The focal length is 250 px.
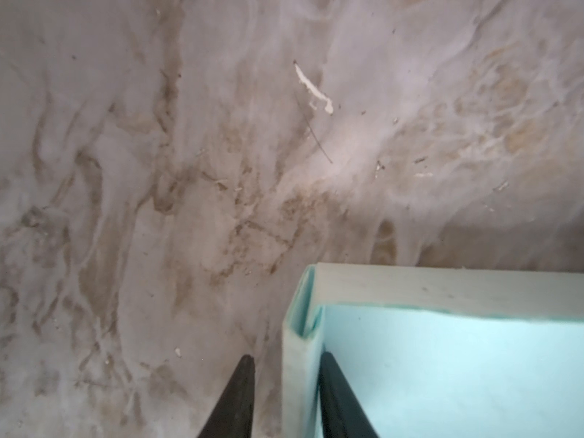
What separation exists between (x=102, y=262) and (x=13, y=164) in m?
0.052

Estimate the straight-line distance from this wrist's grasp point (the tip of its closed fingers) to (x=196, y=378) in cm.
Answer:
4.2

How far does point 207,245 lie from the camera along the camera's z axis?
95mm

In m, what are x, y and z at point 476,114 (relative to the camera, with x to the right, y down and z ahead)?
(0.058, -0.030, 0.080)

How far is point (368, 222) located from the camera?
88mm

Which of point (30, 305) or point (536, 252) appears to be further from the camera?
point (30, 305)

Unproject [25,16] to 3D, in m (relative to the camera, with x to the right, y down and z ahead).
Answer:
(-0.097, -0.069, 0.091)

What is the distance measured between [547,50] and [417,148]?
42 mm

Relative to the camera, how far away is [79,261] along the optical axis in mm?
102

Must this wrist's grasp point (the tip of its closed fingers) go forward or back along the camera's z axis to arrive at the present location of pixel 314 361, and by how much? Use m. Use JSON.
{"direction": "back", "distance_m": 0.032}

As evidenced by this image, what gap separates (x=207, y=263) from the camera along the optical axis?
0.096 meters

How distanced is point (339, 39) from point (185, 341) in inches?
4.73

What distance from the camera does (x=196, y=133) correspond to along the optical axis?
0.090 metres

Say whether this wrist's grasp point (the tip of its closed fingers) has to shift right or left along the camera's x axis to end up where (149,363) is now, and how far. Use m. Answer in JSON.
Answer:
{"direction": "left", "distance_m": 0.061}

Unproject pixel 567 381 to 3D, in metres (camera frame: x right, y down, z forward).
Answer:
(0.094, 0.052, 0.084)

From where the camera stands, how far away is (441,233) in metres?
0.085

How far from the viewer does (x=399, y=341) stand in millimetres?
88

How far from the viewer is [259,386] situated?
0.101 metres

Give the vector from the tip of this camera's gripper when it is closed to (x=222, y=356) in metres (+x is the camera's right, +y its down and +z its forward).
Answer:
(-0.026, -0.001, 0.009)

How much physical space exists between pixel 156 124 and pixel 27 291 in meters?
0.095

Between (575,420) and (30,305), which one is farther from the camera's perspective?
(30,305)

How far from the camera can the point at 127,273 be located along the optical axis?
101mm

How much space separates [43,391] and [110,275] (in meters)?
0.074

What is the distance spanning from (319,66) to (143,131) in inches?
2.63

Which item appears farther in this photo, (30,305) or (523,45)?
(30,305)
